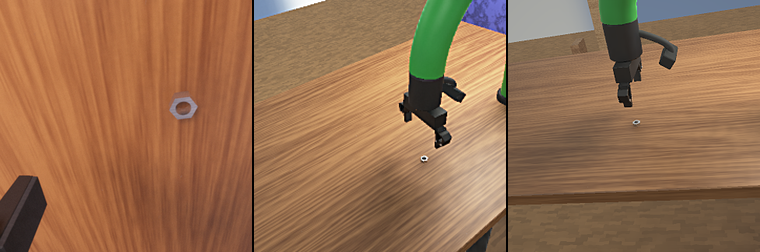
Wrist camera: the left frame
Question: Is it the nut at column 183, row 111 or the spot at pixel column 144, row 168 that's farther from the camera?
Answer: The spot at pixel column 144, row 168, I'd say.

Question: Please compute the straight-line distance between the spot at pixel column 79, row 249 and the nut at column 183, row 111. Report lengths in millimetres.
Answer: Looks like 226 mm.

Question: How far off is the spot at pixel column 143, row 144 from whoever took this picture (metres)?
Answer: Roughly 0.190 m.

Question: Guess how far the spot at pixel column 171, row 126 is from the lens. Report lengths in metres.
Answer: Its depth is about 0.177 m.

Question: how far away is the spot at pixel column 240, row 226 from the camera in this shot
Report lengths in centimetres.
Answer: It's roughly 23.9 cm from the lens.

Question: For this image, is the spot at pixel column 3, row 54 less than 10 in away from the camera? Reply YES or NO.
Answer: YES

